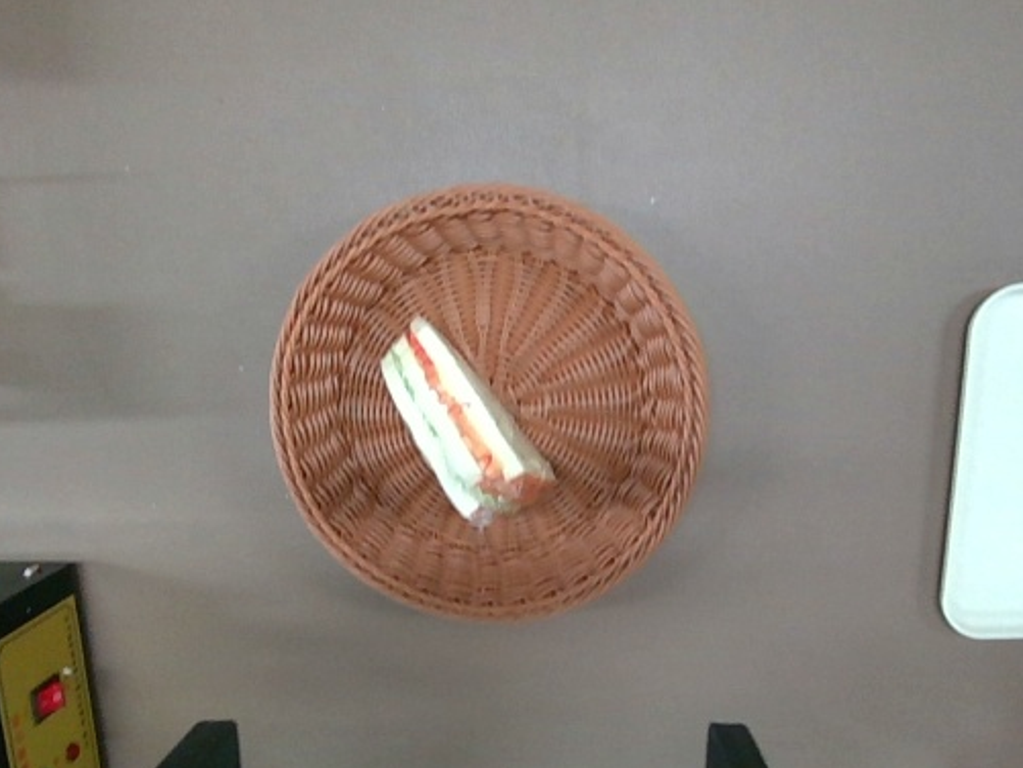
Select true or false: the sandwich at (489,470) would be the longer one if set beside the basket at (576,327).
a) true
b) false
b

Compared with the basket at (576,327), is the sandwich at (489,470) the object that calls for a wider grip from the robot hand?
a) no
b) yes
a

